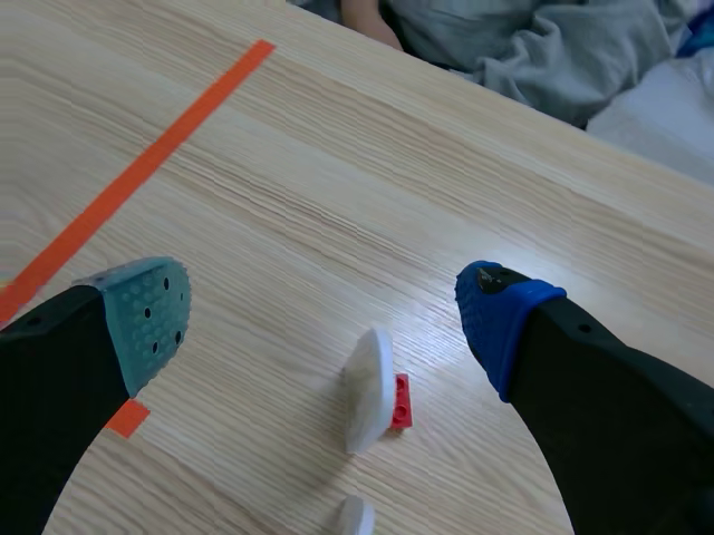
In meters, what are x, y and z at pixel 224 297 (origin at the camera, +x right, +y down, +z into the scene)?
(-0.098, 0.022, 0.307)

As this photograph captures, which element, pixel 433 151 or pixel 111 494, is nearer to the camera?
pixel 111 494

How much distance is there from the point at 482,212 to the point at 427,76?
0.525ft

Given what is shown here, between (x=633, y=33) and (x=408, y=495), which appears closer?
(x=408, y=495)

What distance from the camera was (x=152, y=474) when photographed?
25.5 cm

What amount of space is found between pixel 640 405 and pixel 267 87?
400 mm

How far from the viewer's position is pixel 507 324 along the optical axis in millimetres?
101

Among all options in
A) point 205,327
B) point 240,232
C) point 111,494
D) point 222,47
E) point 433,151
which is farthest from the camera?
point 222,47

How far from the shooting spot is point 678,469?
0.198 feet

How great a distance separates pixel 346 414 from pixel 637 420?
0.23 m

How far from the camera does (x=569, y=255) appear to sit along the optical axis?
353 mm

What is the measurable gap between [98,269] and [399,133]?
26.5cm

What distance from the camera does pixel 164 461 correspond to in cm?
25.8

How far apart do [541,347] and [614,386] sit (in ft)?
0.07

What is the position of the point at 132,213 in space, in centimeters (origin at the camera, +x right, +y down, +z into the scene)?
(-17.5, -3.9, 32.7)

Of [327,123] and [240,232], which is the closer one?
[240,232]

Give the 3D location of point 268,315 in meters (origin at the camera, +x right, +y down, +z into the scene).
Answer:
(-0.066, 0.035, 0.304)

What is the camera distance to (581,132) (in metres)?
0.42

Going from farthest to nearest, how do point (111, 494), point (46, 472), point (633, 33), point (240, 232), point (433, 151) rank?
point (633, 33)
point (433, 151)
point (240, 232)
point (111, 494)
point (46, 472)

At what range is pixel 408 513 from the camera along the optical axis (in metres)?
0.26

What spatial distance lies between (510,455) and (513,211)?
19.1 centimetres

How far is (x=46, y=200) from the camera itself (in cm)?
32.4

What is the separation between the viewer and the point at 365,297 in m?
0.32
